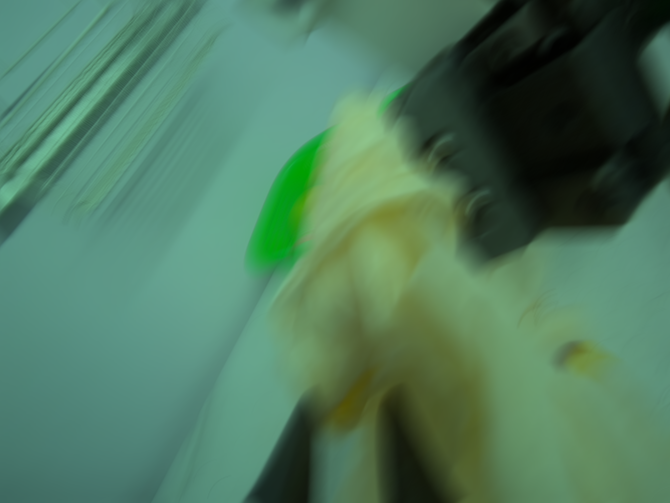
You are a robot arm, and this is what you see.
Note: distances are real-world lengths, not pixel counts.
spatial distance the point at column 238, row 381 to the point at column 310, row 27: 53.7 cm.
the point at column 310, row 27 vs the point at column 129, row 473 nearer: The point at column 310, row 27.
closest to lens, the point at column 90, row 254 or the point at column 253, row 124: The point at column 90, row 254.
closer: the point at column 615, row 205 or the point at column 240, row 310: The point at column 615, row 205.
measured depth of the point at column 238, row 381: 52.2 cm.
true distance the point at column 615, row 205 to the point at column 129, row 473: 71.0 cm.
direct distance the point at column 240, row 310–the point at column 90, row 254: 25.4 cm.
